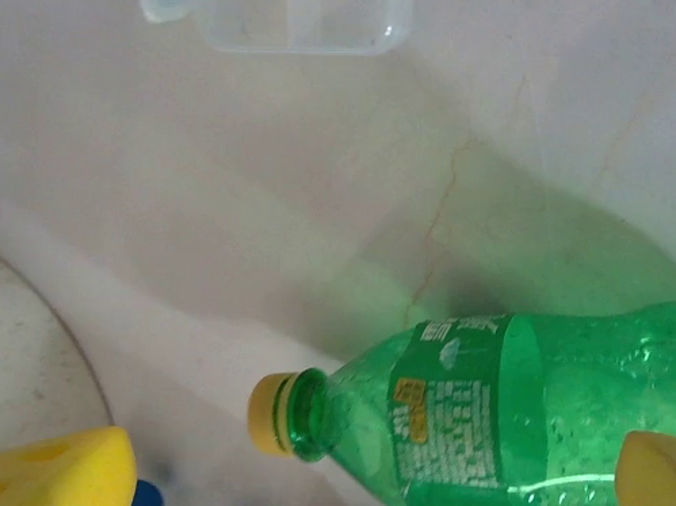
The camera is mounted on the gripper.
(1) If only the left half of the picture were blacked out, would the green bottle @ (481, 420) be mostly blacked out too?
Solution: No.
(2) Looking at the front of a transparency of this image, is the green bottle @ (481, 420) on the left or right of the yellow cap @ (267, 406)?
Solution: Right.
